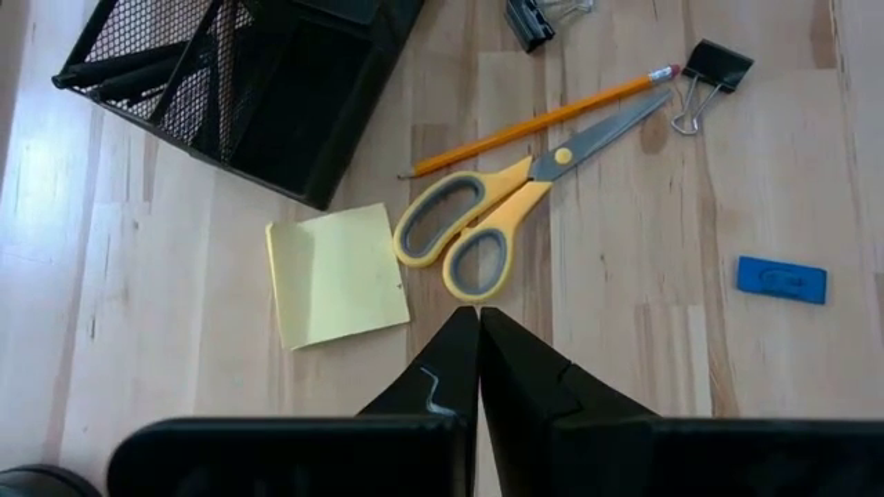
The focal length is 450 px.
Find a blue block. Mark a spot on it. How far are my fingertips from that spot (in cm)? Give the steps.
Where the fingertips would meet: pixel (486, 330), depth ≈ 11.0 cm
Blue block: pixel (781, 278), depth ≈ 25.1 cm
Forward = object depth - fingertip depth = 25.1 - 11.0 = 14.1 cm
Right of the fingertips ≈ 18.0 cm
Down from the fingertips ≈ -0.5 cm
Total distance = √(forward² + right² + down²) = √(14.1² + 18.0² + (-0.5)²) = 22.9 cm
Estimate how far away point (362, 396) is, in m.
0.269
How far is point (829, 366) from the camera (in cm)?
24.6
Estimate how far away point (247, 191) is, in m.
0.295
